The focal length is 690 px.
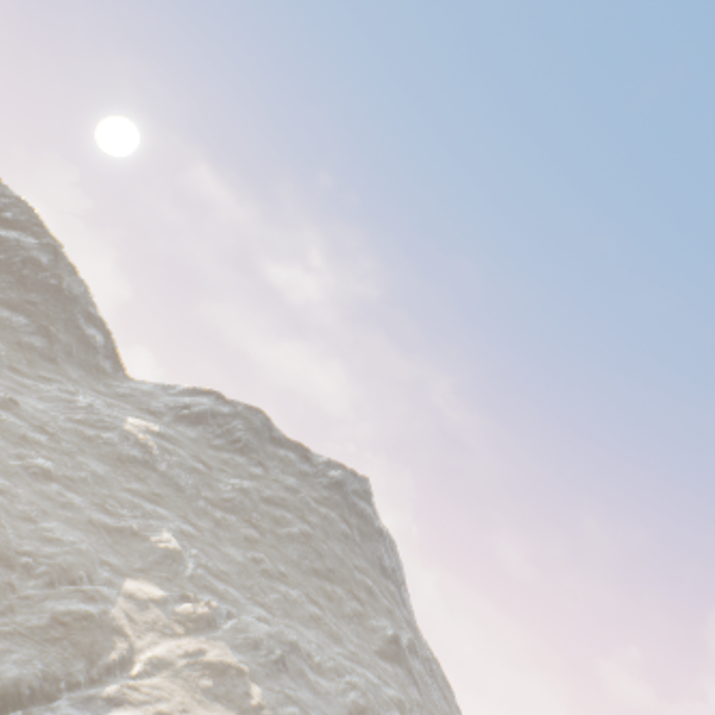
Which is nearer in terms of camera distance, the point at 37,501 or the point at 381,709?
the point at 37,501

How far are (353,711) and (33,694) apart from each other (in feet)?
107

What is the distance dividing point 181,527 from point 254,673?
25.0 m

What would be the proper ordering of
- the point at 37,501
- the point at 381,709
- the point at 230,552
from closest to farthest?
the point at 37,501, the point at 381,709, the point at 230,552

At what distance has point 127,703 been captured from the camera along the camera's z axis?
45132mm

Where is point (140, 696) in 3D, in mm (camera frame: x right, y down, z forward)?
(-12573, 20367, 46610)

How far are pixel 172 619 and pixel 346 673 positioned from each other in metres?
22.3

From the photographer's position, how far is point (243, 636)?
2487 inches

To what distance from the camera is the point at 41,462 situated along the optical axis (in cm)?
7040

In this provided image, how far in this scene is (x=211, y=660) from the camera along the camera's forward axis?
55.8 meters

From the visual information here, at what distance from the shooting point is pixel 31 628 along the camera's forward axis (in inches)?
1812

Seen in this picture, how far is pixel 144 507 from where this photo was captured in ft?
259

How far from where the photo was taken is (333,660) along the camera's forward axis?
7468 centimetres

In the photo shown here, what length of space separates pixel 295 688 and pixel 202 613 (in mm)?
9957

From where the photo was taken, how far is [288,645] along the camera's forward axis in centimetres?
6598

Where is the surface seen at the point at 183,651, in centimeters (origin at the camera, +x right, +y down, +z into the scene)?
(-1205, 2126, 5535)

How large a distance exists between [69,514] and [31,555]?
37.2 ft

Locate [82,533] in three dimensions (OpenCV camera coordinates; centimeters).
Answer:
(-2212, 1427, 6332)

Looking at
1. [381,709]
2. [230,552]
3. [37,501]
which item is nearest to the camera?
[37,501]

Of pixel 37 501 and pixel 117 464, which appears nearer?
pixel 37 501

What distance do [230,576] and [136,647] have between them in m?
25.6

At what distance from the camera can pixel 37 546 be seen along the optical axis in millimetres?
55898
